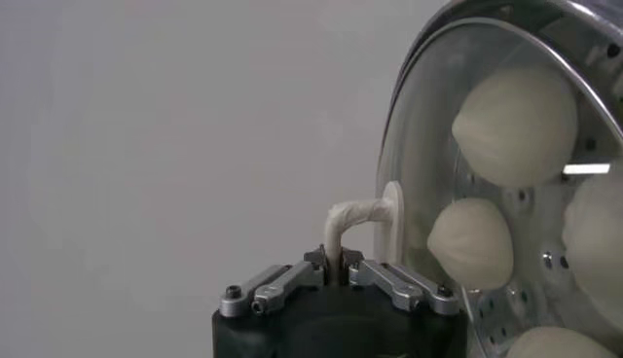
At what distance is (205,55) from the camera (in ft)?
1.594

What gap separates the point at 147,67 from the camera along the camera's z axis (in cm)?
47.3

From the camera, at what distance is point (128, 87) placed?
473 mm

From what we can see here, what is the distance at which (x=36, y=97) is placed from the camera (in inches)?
18.29

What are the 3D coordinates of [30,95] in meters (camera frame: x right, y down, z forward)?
(-0.413, -0.124, 0.464)

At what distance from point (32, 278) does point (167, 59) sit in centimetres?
39.0

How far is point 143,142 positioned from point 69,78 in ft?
0.451

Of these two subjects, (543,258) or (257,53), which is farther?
(257,53)

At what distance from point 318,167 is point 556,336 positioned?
372 mm

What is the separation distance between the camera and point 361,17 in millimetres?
526

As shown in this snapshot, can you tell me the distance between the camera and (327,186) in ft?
1.695

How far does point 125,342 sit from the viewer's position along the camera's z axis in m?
0.507

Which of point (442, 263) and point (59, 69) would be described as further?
point (59, 69)

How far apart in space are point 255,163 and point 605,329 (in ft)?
1.391

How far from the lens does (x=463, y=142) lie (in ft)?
0.760

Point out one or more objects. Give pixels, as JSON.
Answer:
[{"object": "lid", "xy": [428, 174]}]

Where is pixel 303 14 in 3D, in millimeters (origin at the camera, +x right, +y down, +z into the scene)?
(-16, -267, 512)

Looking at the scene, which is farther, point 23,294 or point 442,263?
point 23,294
